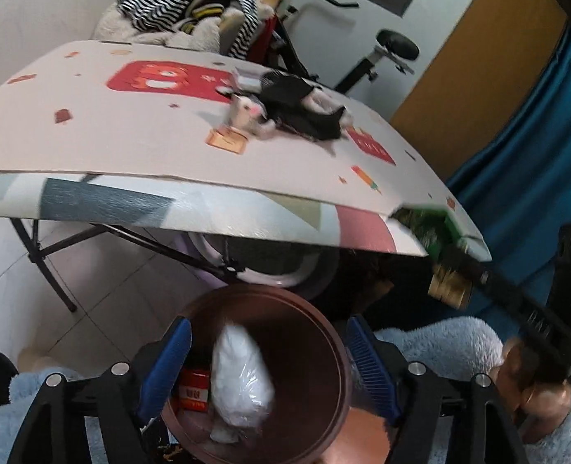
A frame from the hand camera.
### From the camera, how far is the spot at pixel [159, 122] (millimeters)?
229 millimeters.

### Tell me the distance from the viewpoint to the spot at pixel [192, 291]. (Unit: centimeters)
Its depth is about 63.8 centimeters.

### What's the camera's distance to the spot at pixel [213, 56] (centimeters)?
Looks like 48.1 centimeters.

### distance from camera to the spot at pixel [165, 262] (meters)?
Roughly 0.655 meters from the viewpoint.

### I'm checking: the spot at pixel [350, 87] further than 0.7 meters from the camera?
Yes.

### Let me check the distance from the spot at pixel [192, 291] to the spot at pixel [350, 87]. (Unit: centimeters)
Around 105.5 centimeters.

